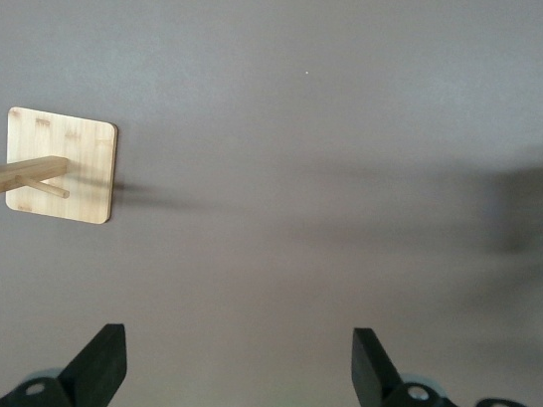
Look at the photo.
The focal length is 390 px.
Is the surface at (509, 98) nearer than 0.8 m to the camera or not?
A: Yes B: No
A
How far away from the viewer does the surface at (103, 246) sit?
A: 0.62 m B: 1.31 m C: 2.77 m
A
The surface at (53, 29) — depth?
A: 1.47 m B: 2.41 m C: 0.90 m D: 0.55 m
D
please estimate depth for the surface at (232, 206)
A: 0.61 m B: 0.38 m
A
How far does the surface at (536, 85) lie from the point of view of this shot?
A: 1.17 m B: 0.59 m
B
